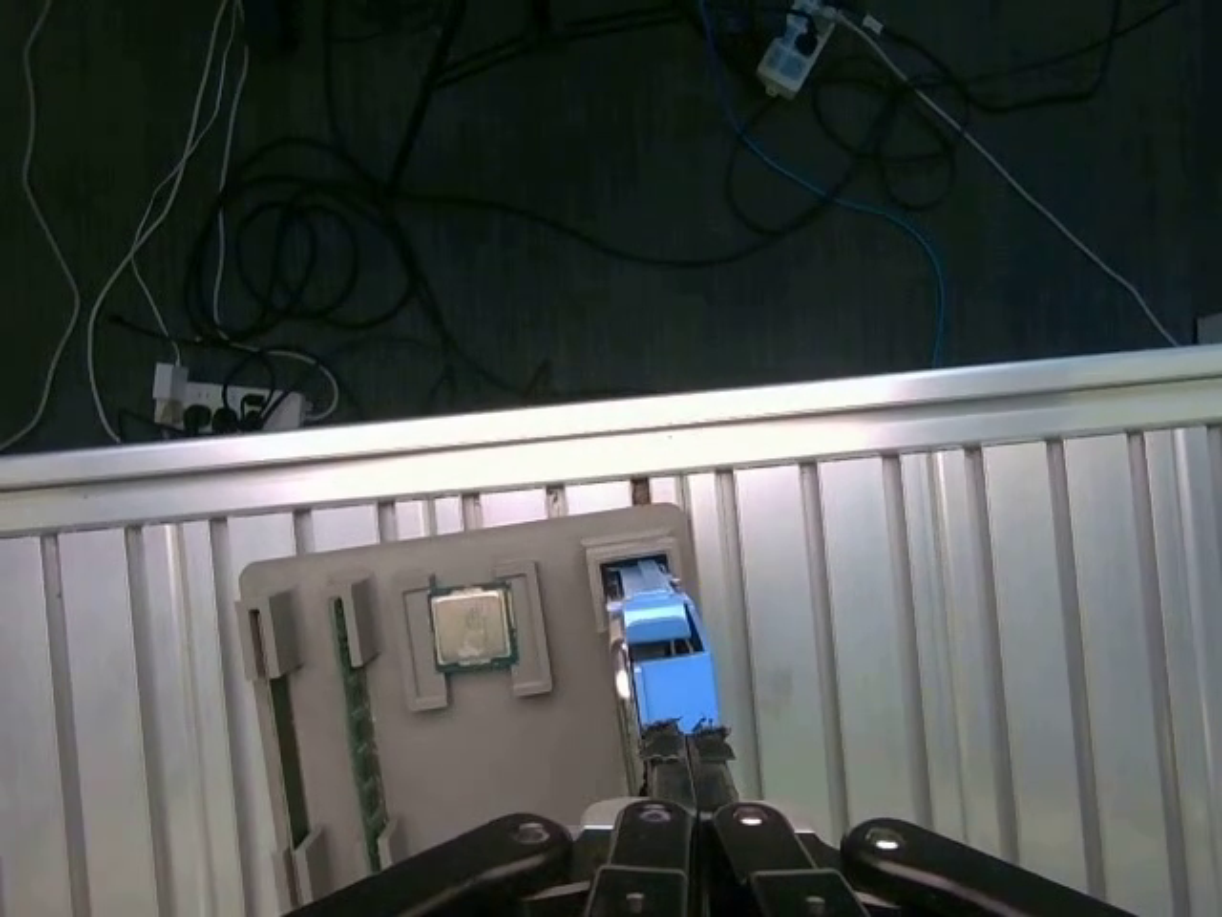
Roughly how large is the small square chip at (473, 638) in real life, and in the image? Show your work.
Physical span ≈ 3.7 cm
Edge pixels: (468, 586), (477, 668)
Span in the image = √((477 - 468)² + (668 - 586)²) = 82 px
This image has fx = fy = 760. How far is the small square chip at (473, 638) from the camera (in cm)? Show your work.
Depth = focal length · physical span / span in the image = 760 · 3.7 / 82 = 34.3 cm
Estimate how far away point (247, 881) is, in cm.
34.7
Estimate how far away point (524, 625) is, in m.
0.337
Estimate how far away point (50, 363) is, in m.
1.169
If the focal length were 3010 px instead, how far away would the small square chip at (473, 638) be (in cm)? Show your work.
Depth = focal length · physical span / span in the image = 3010 · 3.7 / 82 = 135.8 cm
